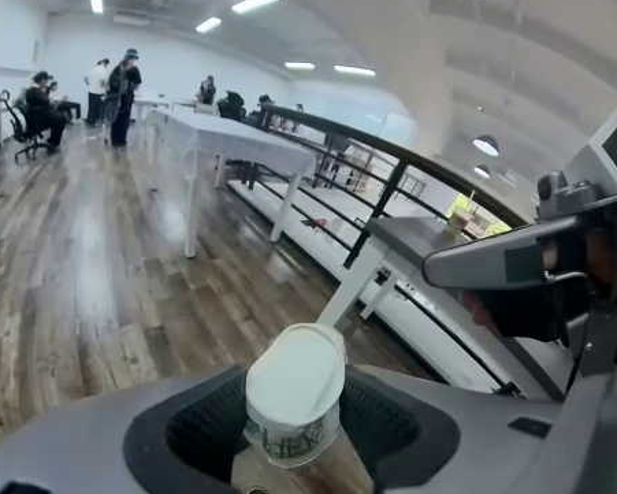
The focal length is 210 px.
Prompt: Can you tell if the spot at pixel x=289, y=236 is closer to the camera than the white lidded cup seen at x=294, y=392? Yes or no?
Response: no

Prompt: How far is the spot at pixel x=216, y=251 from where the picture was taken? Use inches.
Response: 51.5 in or so.

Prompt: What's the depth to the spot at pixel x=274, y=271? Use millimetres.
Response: 1364 mm from the camera.

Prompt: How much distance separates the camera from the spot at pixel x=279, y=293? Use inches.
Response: Maybe 48.0 in.

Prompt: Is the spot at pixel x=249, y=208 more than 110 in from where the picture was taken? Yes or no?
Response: no

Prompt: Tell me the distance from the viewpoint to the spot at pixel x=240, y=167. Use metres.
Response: Roughly 2.908 m.

